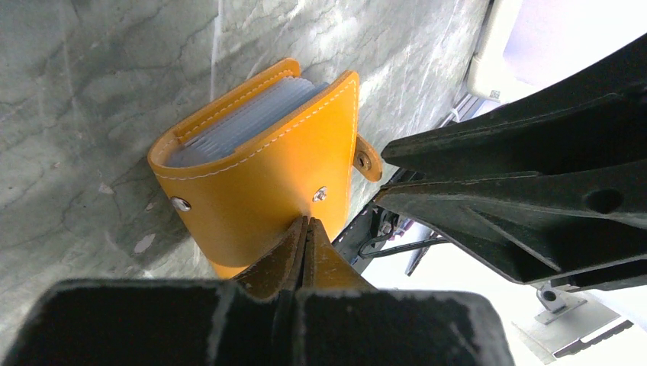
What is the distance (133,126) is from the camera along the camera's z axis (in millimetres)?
95

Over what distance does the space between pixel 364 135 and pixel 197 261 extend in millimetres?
138

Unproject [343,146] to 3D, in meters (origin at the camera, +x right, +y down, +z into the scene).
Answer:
(0.009, -0.016, 0.141)

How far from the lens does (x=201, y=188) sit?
0.098m

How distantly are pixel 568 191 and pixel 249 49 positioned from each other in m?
0.120

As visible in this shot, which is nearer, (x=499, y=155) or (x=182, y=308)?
(x=182, y=308)

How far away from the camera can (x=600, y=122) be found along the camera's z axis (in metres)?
0.122

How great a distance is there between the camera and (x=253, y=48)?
11.7 centimetres

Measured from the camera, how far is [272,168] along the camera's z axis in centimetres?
10.9

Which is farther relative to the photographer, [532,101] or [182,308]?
[532,101]

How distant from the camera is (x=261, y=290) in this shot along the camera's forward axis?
0.070 meters

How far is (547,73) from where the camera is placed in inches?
15.42

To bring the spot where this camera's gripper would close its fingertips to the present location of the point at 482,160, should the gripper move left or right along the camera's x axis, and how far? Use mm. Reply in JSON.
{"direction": "right", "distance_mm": 79}

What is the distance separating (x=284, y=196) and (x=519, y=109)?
0.334 ft

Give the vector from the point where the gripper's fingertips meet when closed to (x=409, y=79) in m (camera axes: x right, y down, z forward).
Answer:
(0.073, -0.099, 0.103)

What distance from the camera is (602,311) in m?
0.600

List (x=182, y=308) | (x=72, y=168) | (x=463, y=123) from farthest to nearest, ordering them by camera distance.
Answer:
(x=463, y=123)
(x=72, y=168)
(x=182, y=308)

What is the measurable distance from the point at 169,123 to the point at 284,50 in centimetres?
5.4

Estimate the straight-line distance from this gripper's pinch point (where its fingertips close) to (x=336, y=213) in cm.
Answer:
2.9

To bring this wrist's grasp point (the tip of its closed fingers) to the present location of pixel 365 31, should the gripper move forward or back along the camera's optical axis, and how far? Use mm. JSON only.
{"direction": "forward", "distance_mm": 23}

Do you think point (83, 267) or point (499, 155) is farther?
point (499, 155)

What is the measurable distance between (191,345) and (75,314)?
12 millimetres

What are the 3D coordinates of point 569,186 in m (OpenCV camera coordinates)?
(0.083, 0.000, 0.110)

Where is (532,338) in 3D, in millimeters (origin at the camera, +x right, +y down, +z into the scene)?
(451, 330, 698)

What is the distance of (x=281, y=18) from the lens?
122 mm

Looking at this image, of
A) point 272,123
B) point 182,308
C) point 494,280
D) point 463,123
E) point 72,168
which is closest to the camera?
point 182,308

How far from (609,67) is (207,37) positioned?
14.2 centimetres
